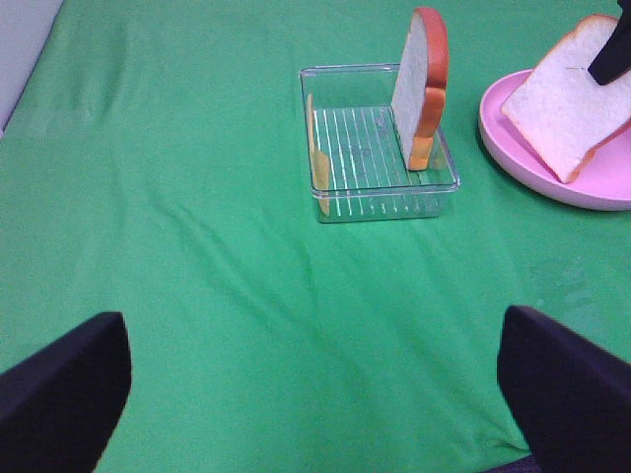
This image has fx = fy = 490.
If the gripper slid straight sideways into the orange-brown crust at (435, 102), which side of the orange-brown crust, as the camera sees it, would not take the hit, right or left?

Right

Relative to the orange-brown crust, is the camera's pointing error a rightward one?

No

